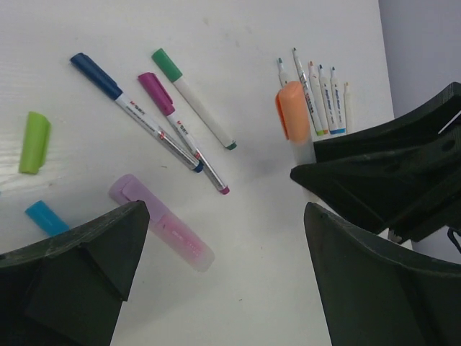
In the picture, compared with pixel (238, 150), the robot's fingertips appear lower.
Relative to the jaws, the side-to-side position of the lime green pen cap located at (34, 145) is 5.2 inches left.
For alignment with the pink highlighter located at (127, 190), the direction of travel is left.
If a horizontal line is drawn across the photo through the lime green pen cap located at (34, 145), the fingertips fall below it.
